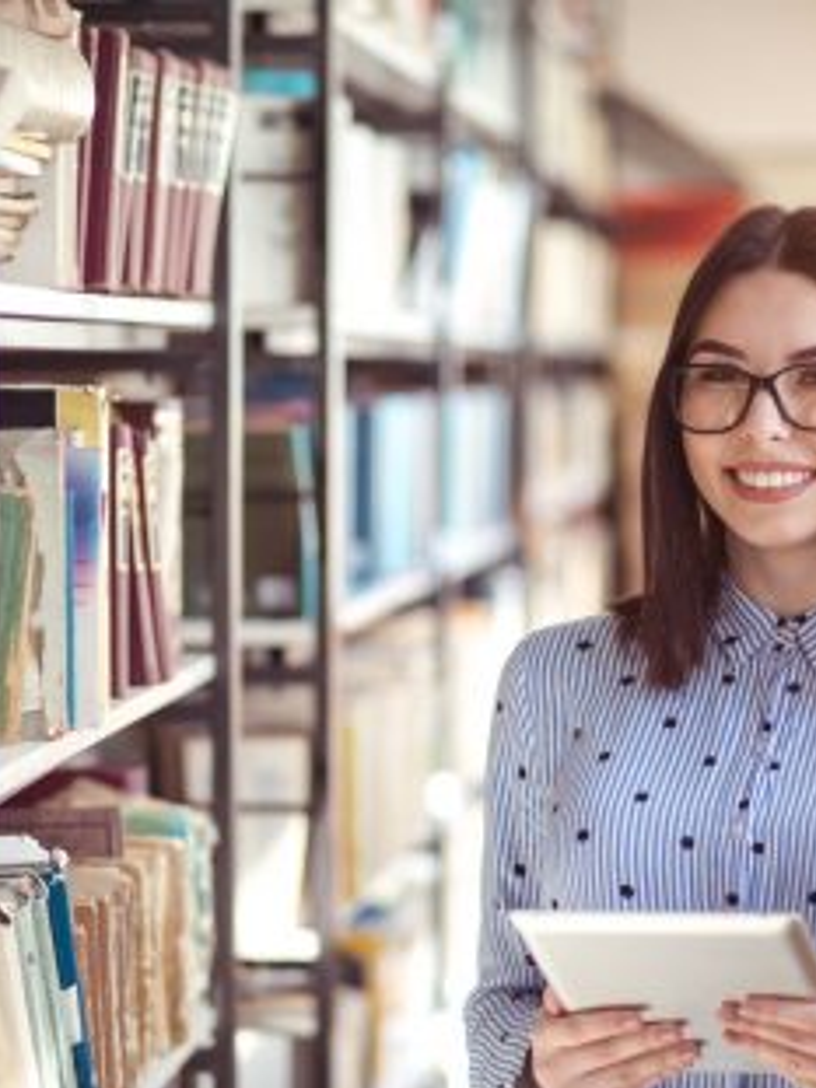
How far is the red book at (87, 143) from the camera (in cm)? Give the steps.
Edge pixels: (90, 24), (87, 291)
Real size ≈ 27.2 cm
Apparent size = √((90 − 87)² + (291 − 24)²) = 267 px
Focal length ≈ 2650 px
Depth = focal length × real size ÷ apparent size = 2650 × 27.2 ÷ 267 = 270.0 cm
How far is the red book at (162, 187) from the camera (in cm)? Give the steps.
Edge pixels: (171, 53), (154, 294)
Real size ≈ 26.3 cm
Apparent size = √((171 − 154)² + (294 − 53)²) = 242 px
Depth = focal length × real size ÷ apparent size = 2650 × 26.3 ÷ 242 = 288.0 cm
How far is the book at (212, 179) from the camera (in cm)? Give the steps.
Edge pixels: (222, 67), (206, 295)
Real size ≈ 26.6 cm
Apparent size = √((222 − 206)² + (295 − 67)²) = 229 px
Depth = focal length × real size ÷ apparent size = 2650 × 26.6 ÷ 229 = 307.8 cm
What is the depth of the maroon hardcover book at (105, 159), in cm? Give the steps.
Edge pixels: (108, 27), (102, 291)
Real size ≈ 27.0 cm
Apparent size = √((108 − 102)² + (291 − 27)²) = 264 px
Depth = focal length × real size ÷ apparent size = 2650 × 27.0 ÷ 264 = 271.0 cm
